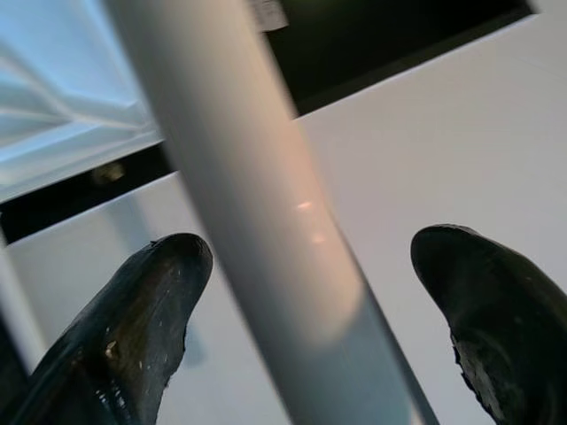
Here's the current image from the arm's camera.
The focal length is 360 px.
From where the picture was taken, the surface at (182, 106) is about 83 mm away.
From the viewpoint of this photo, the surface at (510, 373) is 66 mm away.
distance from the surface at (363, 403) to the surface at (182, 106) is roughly 78 mm
